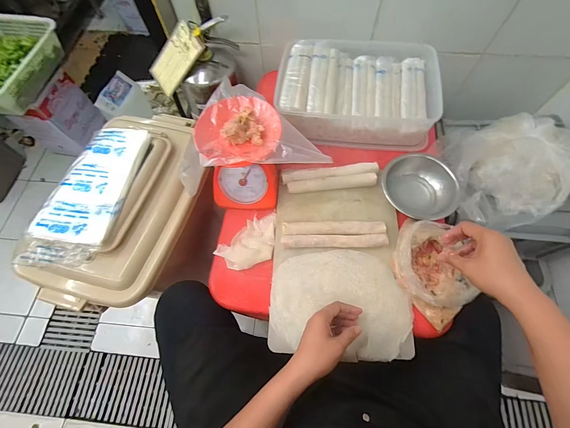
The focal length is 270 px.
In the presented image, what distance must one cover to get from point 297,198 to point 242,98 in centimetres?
24.2

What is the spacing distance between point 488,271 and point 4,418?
1.585 metres

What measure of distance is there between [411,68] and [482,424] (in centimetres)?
75.6

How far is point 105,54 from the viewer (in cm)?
170.8

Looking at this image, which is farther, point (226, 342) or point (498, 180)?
point (498, 180)

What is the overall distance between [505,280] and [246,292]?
42.3cm

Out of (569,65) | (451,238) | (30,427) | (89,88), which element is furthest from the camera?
(89,88)

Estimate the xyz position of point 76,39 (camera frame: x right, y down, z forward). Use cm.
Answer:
(-135.2, -113.2, 177.6)

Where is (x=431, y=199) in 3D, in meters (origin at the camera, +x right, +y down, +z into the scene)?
(0.323, -0.032, 0.604)

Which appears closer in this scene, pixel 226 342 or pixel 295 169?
pixel 226 342

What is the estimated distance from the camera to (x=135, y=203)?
57.6 centimetres

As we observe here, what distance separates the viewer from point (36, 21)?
1057 mm

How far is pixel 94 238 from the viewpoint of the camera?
0.521 m

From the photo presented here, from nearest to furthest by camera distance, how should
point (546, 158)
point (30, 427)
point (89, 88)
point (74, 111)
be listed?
point (546, 158) → point (30, 427) → point (74, 111) → point (89, 88)

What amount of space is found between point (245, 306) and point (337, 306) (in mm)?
188

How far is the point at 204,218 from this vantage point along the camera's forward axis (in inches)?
33.71

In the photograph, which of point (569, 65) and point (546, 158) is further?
point (569, 65)

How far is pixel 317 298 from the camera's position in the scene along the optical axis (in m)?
0.536

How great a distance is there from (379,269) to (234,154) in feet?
1.191

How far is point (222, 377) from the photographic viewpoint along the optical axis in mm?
455

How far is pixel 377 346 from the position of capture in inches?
19.19

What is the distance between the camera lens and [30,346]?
3.652 feet

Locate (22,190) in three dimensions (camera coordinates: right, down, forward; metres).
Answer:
(-1.358, -0.123, 1.416)
